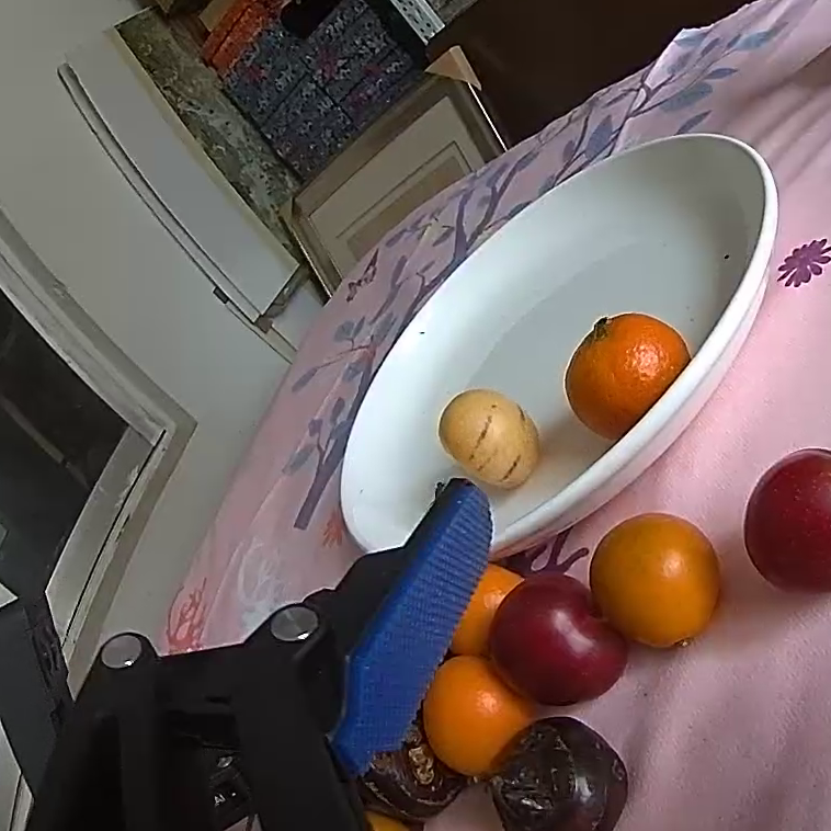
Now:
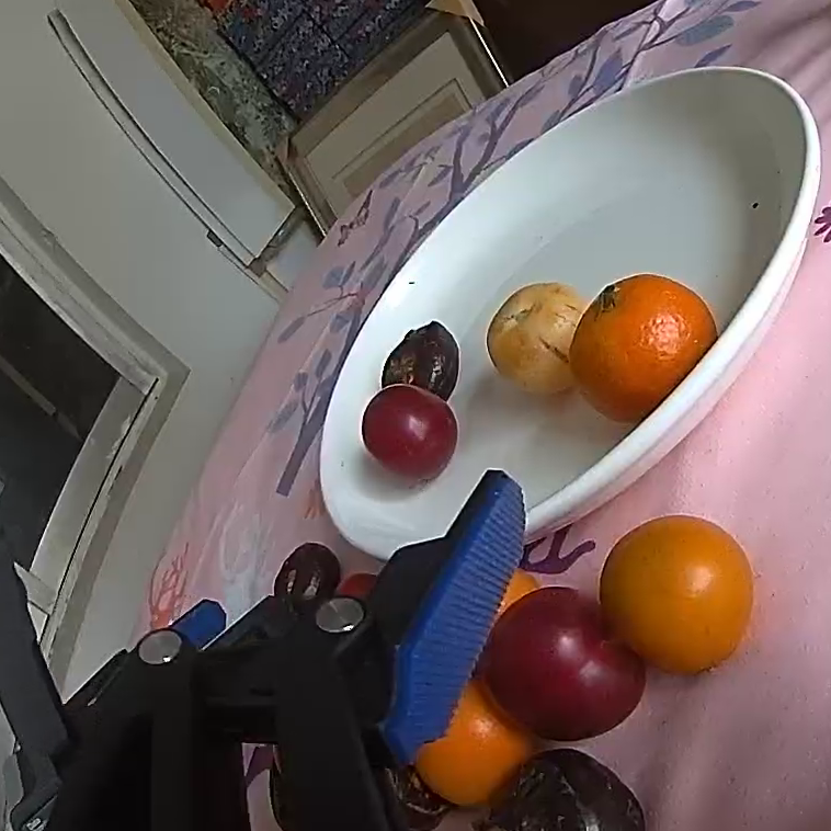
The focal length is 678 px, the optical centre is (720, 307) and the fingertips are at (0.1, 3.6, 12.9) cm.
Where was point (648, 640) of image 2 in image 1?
[629, 618]
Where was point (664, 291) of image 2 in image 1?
[646, 325]
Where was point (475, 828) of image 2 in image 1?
[480, 782]
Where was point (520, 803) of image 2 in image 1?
[520, 757]
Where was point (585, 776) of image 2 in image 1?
[577, 738]
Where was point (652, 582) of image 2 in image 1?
[632, 567]
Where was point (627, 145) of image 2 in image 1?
[614, 207]
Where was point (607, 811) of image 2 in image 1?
[595, 767]
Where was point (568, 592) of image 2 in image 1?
[564, 578]
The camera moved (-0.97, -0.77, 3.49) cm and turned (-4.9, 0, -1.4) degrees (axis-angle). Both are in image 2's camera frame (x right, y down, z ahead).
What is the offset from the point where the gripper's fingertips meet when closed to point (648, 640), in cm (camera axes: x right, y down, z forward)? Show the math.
In image 1: (629, 618)
Lens distortion: large, but it has little effect on this depth
Without the rotation = (629, 618) rotated by (4.9, 0, 1.4) degrees = (625, 548)
Disparity in y = 548 - 640 = -92 px
Pixels from centre = 548 - 307 = 241 px
Depth = (focal length * move down - pixels from centre * move ahead) / disparity = (678 * (-0.77) - 241 * 3.49) / (-92) = (-522.06 - 841.09) / (-92) = -1363.15 / (-92) = 14.8 cm
Right of the camera: about -1.7 cm
Down from the camera: about 8.0 cm
From the fingertips = (right, down, depth) - fingertips = (-1.7, 8.0, 14.8) - (0.1, 3.6, 12.9) = (-1.8, 4.4, 1.9) cm
Between the fingers? no
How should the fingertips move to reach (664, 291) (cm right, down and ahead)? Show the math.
In image 1: (646, 325)
Lens distortion: too large to triangulate
Depth by eye: about 19.4 cm
Right of the camera = (x - centre x) * depth / focal length = (664 - 720) * 19.4 / 678 = -1.6 cm
Down from the camera = (y - centre y) * depth / focal length = (291 - 307) * 19.4 / 678 = -0.5 cm
From the fingertips = (right, down, depth) - fingertips = (-1.6, -0.5, 19.4) - (0.1, 3.6, 12.9) = (-1.7, -4.1, 6.5) cm
Between the fingers? no
